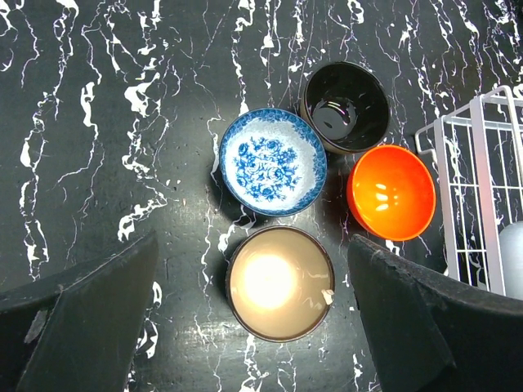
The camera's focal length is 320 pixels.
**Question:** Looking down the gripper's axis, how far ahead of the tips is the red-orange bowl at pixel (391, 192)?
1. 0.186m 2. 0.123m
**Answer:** 1

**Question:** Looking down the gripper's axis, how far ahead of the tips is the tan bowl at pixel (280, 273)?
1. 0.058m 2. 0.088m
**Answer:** 2

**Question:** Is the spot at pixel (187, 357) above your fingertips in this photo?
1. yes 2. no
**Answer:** 2

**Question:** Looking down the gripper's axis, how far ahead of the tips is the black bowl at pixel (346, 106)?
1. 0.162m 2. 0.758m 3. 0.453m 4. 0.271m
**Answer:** 4

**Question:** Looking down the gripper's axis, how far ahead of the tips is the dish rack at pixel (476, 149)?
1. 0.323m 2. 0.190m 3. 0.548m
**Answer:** 2

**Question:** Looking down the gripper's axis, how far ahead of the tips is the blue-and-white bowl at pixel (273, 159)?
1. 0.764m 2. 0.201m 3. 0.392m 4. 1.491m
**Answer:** 2

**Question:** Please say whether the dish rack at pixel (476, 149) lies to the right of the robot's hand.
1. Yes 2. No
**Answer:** 1

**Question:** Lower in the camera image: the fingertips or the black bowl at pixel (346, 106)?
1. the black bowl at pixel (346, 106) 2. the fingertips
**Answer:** 2

